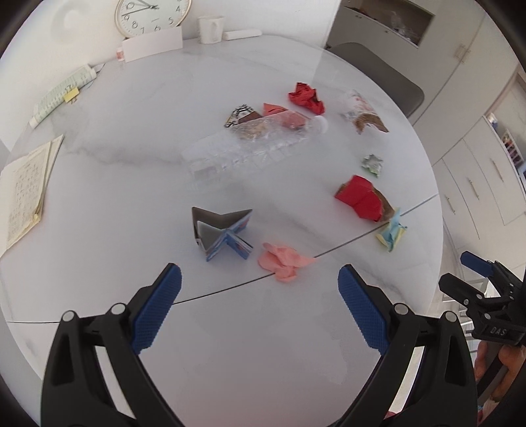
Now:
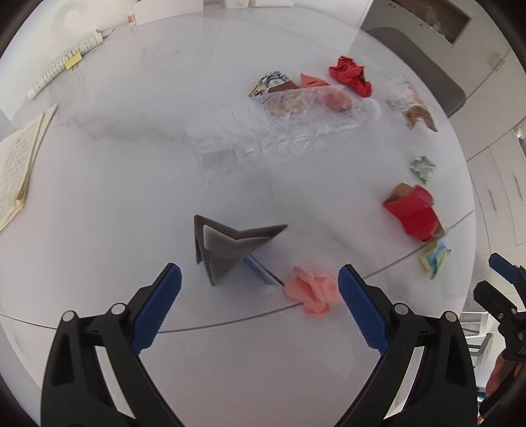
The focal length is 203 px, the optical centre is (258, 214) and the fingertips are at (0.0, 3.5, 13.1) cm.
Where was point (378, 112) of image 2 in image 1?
[326, 126]
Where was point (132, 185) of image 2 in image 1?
[140, 197]
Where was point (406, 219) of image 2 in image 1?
[356, 205]
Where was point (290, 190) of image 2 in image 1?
[257, 191]
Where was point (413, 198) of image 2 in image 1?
[355, 186]
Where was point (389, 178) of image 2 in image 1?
[340, 175]
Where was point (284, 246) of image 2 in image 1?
[256, 231]
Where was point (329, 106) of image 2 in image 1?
[286, 127]
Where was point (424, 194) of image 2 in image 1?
[365, 182]
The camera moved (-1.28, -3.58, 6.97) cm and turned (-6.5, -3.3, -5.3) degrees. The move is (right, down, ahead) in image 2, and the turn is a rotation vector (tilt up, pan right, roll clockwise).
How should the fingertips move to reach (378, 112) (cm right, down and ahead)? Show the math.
In image 1: (326, 126)
Lens distortion: too large to triangulate
Estimated depth ≈ 20.1 cm
Right of the camera ≈ 15.3 cm
Down from the camera ≈ -13.0 cm
From the fingertips = (right, down, depth) − fingertips = (15.3, -13.0, 20.1) − (0.0, 3.5, 13.1) = (15.3, -16.5, 7.0) cm
Between the fingers? no
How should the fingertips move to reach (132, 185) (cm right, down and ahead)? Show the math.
In image 1: (140, 197)
Lens distortion: large, but it has little effect on this depth
Without the rotation = (140, 197) rotated by (6.5, 3.3, 5.3) degrees = (156, 164)
Disparity in x = 156 − 132 = 24 px
Pixels from centre = 156 − 258 = -102 px
Depth = (focal length × move right − pixels from centre × move ahead) ÷ disparity = (203 × (-1.28) − (-102) × 6.97) ÷ 24 = (-259.84 − (-710.94)) ÷ 24 = 451.1 ÷ 24 = 18.8 cm
Right of the camera ≈ -13.7 cm
Down from the camera ≈ -3.2 cm
From the fingertips = (right, down, depth) − fingertips = (-13.7, -3.2, 18.8) − (0.0, 3.5, 13.1) = (-13.7, -6.7, 5.7) cm
Between the fingers? no
